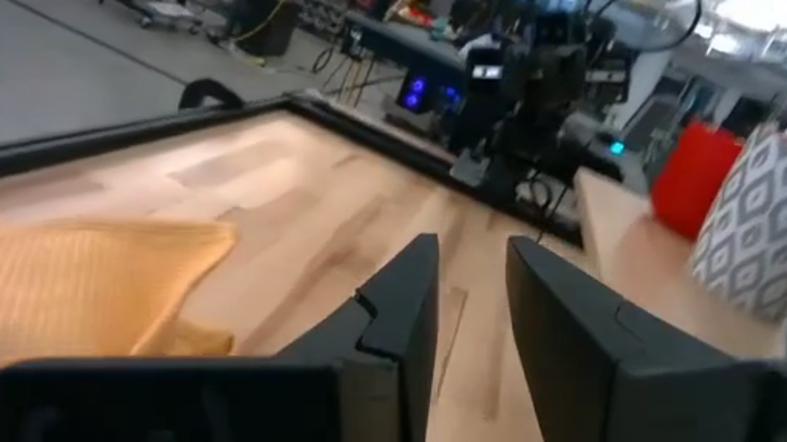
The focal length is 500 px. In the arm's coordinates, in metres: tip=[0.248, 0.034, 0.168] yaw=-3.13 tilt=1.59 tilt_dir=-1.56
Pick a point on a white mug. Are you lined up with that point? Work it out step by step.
White mug: pixel (773, 244)
Spot straight below the gripper: below the image
Gap right in the image ≈ 0.228 m
Gap up in the image ≈ 0.184 m
Image right, in the arm's axes = (cos(yaw), sin(yaw)) = (cos(-3.13), sin(-3.13)) = (-1.000, -0.012)
Image up, in the arm's axes = (-sin(yaw), cos(yaw)) = (0.012, -1.000)
Move = gap right * image right + gap up * image up = 0.228 * (-1.000, -0.012) + 0.184 * (0.012, -1.000) = (-0.226, -0.187) m
Goal = tip + move = (0.248, 0.034) + (-0.226, -0.187) = (0.022, -0.153) m
Distance to move = sqrt((-0.226)^2 + (-0.187)^2) = 0.293 m
Lined up (within 0.02 m)? 0.293 >= 0.02, so no
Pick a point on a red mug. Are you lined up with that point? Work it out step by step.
Red mug: pixel (695, 180)
Spot straight below the gripper: below the image
Gap right in the image ≈ 0.253 m
Gap up in the image ≈ 0.327 m
Image right, in the arm's axes = (cos(yaw), sin(yaw)) = (cos(-3.13), sin(-3.13)) = (-1.000, -0.012)
Image up, in the arm's axes = (-sin(yaw), cos(yaw)) = (0.012, -1.000)
Move = gap right * image right + gap up * image up = 0.253 * (-1.000, -0.012) + 0.327 * (0.012, -1.000) = (-0.249, -0.330) m
Goal = tip + move = (0.248, 0.034) + (-0.249, -0.330) = (-0.001, -0.296) m
Distance to move = sqrt((-0.249)^2 + (-0.330)^2) = 0.413 m
Lined up (within 0.02 m)? 0.413 >= 0.02, so no
